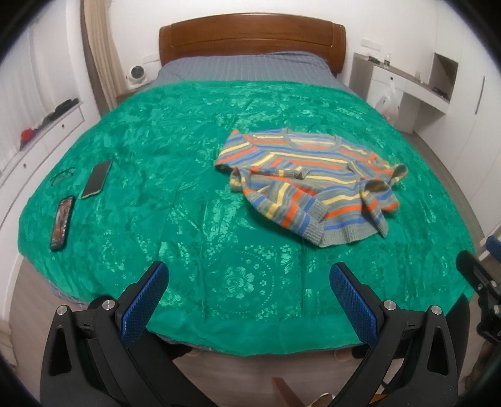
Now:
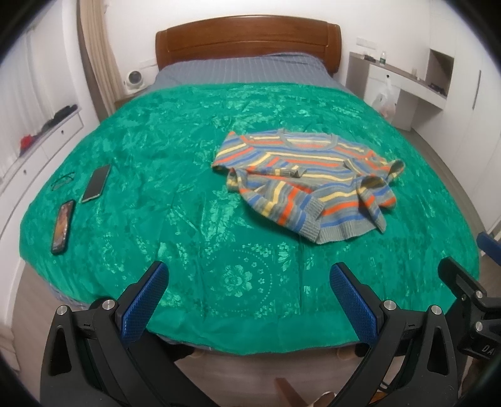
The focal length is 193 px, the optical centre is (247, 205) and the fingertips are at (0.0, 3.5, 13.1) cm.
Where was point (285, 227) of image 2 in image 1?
[288, 230]
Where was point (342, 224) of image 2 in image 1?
[345, 228]
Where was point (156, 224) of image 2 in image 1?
[157, 223]
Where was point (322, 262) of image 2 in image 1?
[325, 265]
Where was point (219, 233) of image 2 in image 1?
[221, 234]
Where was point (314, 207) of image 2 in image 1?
[318, 209]
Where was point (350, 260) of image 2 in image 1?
[352, 264]
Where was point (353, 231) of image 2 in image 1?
[355, 234]
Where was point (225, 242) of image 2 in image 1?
[227, 243]
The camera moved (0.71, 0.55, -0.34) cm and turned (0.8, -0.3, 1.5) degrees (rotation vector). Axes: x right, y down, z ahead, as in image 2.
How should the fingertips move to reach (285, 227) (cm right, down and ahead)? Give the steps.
In image 1: (288, 230)
Lens distortion: small
Corrected for the turn = (288, 230) rotated by (-0.8, 0.3, -1.5) degrees = (290, 232)
Parallax in x = 290 - 285 = 5 px, too small to triangulate
Estimated depth ≈ 31.0 cm
Right of the camera ≈ 6.2 cm
Down from the camera ≈ 3.7 cm
Offset = (right, down, depth) - fingertips = (6.2, 3.7, 31.0) - (0.0, 3.5, 13.1) = (6.2, 0.2, 17.9) cm
Would the fingertips close on that exact spot? no
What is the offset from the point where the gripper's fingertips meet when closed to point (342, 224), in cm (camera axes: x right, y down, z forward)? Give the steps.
In image 1: (345, 228)
Lens distortion: too large to triangulate
Estimated depth ≈ 29.7 cm
Right of the camera ≈ 16.2 cm
Down from the camera ≈ 3.3 cm
Offset = (right, down, depth) - fingertips = (16.2, 3.3, 29.7) - (0.0, 3.5, 13.1) = (16.2, -0.2, 16.6) cm
Would the fingertips close on that exact spot? no
